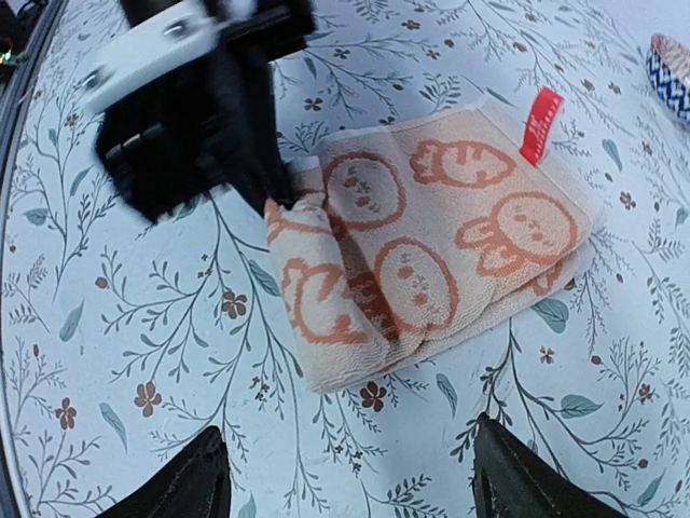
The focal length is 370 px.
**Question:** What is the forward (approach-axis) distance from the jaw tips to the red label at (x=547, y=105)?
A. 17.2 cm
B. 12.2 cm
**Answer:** B.

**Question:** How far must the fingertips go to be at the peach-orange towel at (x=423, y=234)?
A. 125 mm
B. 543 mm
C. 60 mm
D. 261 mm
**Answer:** A.

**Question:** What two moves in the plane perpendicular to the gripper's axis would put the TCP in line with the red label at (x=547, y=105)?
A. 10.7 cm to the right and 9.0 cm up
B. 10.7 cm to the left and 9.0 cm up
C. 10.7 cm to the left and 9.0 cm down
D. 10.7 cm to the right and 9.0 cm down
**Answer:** A.

